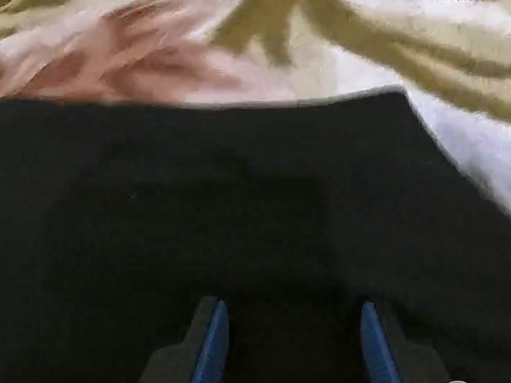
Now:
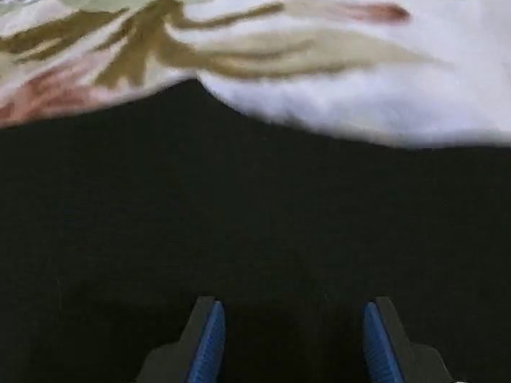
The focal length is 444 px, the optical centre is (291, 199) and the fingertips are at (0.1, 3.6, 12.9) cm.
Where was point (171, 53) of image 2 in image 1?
[328, 17]
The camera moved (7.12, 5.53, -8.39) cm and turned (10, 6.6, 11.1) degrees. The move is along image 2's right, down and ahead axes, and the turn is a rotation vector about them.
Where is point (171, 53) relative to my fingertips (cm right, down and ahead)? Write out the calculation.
Same point in image 1: (328, 17)
Lens distortion: too large to triangulate
Depth by eye ~ 32.4 cm
Right of the camera ~ -9.3 cm
Down from the camera ~ -11.4 cm
Offset = (right, down, depth) - fingertips = (-9.3, -11.4, 32.4) - (0.1, 3.6, 12.9) = (-9.4, -15.0, 19.5) cm
Between the fingers? no
